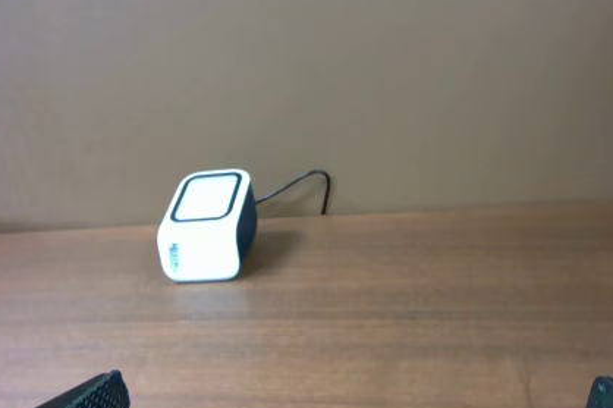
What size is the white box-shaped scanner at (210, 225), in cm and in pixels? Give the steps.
Physical size ≈ 10.4 cm
Edges: (160, 225), (255, 225)
Size in the image = 255 - 160 = 95 px
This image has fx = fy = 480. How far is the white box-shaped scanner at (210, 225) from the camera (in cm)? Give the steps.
Distance from the camera = focal length · physical size / size in the image = 480 · 10.4 / 95 = 52.5 cm
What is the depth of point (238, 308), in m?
0.461
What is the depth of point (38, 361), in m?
0.421
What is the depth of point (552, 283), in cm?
44.0
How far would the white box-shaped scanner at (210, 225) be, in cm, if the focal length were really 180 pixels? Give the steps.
Distance from the camera = focal length · physical size / size in the image = 180 · 10.4 / 95 = 19.7 cm
